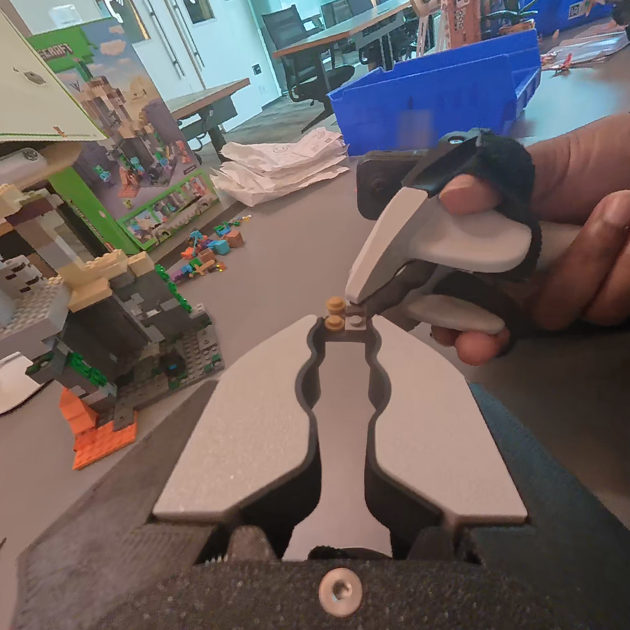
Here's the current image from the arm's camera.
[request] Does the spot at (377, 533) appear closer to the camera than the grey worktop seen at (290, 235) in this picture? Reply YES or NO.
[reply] YES
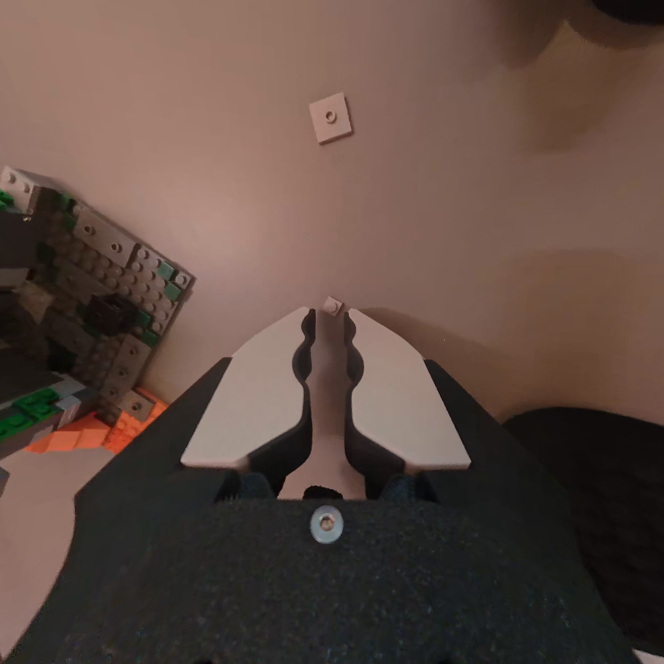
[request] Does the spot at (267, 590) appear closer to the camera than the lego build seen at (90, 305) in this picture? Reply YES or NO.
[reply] YES
